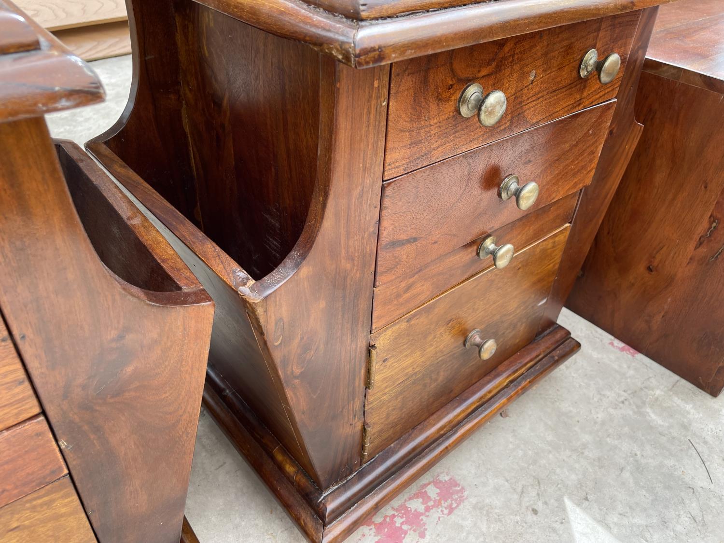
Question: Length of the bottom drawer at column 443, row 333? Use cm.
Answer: 33.0 cm

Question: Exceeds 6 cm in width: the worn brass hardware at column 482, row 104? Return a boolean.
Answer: false

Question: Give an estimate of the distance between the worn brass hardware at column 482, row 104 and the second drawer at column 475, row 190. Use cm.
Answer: 11.0 cm

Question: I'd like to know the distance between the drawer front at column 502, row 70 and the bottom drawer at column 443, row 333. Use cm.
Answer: 31.3 cm

